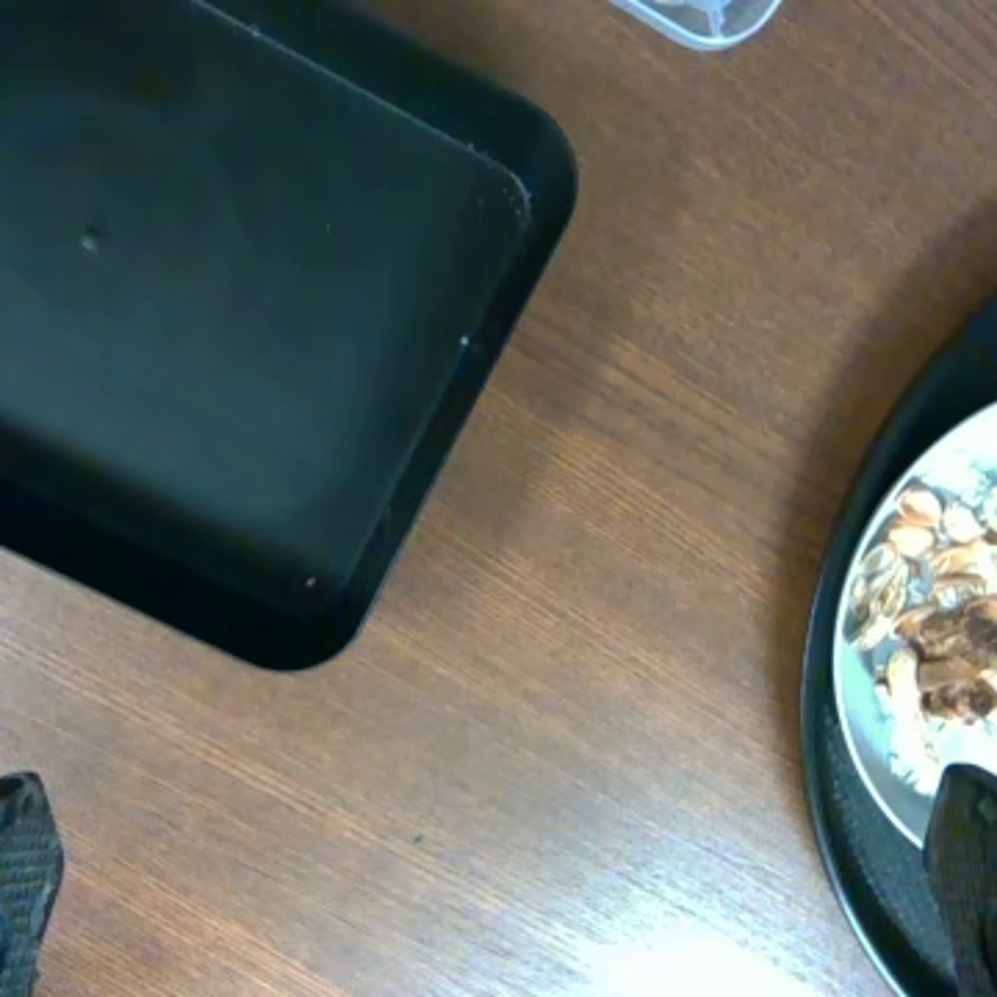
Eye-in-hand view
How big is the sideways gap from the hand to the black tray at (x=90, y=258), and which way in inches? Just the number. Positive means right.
-5.3
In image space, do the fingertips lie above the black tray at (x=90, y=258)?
no
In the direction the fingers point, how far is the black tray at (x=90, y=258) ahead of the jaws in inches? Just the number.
8.9
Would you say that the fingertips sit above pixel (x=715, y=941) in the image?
yes
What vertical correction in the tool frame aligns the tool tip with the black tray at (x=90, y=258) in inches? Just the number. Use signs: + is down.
-0.6
